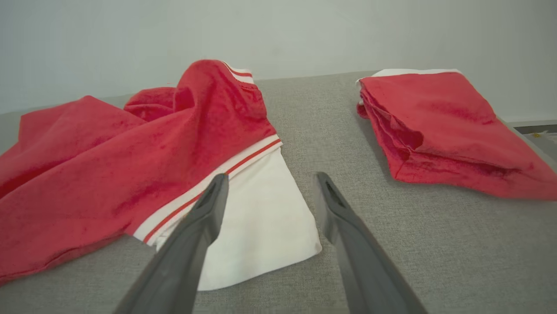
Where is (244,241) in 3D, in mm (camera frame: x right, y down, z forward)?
(-28, 56, 176)

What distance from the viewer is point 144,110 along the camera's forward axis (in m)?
0.220

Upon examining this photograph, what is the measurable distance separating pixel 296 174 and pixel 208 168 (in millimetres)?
87

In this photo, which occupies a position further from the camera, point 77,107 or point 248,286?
point 77,107

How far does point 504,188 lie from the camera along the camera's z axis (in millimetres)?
177

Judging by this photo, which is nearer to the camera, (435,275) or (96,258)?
(435,275)

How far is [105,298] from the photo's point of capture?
0.157 m

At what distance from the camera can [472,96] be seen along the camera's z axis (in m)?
0.236

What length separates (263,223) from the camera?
7.27 inches

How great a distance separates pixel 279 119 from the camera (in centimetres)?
28.8

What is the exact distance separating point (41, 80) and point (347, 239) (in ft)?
2.848

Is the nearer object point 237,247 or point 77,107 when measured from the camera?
point 237,247

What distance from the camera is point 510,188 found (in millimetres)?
175

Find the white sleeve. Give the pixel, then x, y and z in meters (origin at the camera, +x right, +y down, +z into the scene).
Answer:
[261, 218], at (-0.015, 0.039, 0.188)

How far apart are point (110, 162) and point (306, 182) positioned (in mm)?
173

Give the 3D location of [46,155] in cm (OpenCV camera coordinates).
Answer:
(-20.5, -1.6, 18.1)

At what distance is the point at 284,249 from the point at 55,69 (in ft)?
2.534

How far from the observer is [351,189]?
203mm
